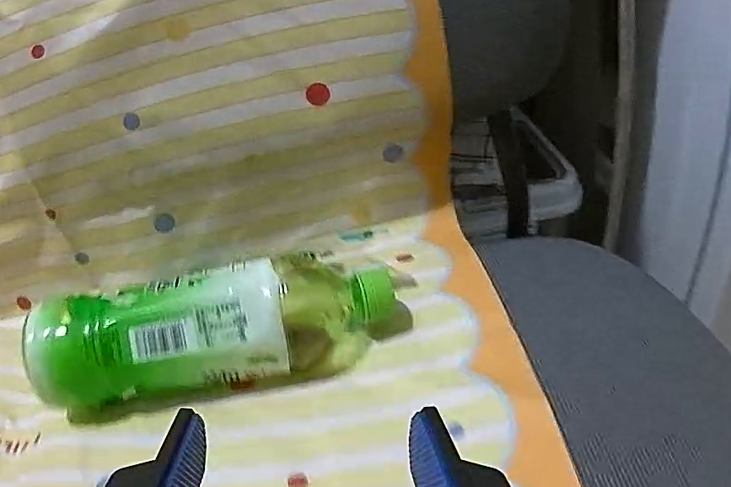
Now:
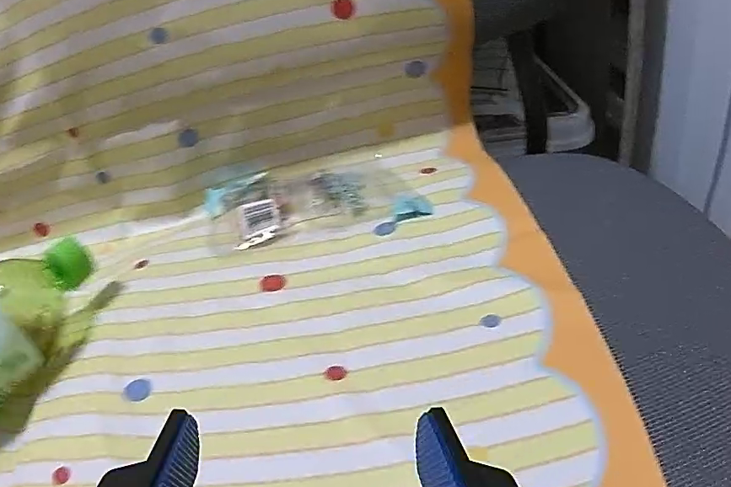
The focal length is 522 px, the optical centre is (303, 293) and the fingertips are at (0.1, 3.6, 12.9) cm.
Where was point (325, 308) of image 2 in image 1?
[294, 411]
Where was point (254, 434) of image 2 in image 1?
out of view
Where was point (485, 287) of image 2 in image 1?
[453, 392]
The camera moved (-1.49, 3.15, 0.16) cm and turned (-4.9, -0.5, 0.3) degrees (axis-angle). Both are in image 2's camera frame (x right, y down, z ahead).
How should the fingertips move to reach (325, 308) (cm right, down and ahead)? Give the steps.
Match in image 1: (294, 411)
Lens distortion: small
Corrected for the turn = (294, 411) rotated by (4.9, 0.5, -0.3) degrees = (299, 365)
Parallax in y = 365 − 308 = 57 px
Pixels from centre = 365 − 293 = 72 px
Depth = (focal length × move down − pixels from centre × move ahead) ÷ parallax = (522 × 3.15 − 72 × 0.16) ÷ 57 = (1644.3 − 11.52) ÷ 57 = 1632.78 ÷ 57 = 28.6 cm
Right of the camera = (x − centre x) × depth ÷ focal length = (325 − 303) × 28.6 ÷ 522 = 1.2 cm
Down from the camera = (y − centre y) × depth ÷ focal length = (308 − 293) × 28.6 ÷ 522 = 0.8 cm
Offset = (right, down, depth) − fingertips = (1.2, 0.8, 28.6) − (0.1, 3.6, 12.9) = (1.1, -2.8, 15.7) cm
Between the fingers? no
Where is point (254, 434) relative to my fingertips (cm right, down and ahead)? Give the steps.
Match in image 1: out of view, so can't triangulate
Depth by eye ≈ 22.7 cm
Right of the camera ≈ -2.2 cm
Down from the camera ≈ 6.3 cm
Offset = (right, down, depth) − fingertips = (-2.2, 6.3, 22.7) − (0.1, 3.6, 12.9) = (-2.3, 2.7, 9.8) cm
Between the fingers? no
